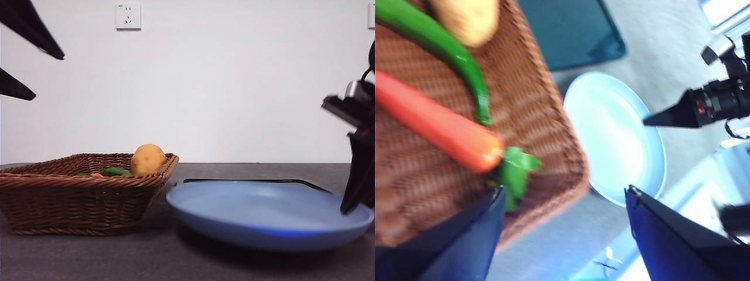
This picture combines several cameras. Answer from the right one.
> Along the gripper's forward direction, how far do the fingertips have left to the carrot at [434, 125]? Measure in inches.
Around 4.0 inches to go.
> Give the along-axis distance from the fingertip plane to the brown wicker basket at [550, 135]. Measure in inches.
Looks like 6.3 inches.
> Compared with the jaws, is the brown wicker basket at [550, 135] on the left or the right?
Pretty sure it's left.
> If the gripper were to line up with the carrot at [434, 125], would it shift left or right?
That's left.
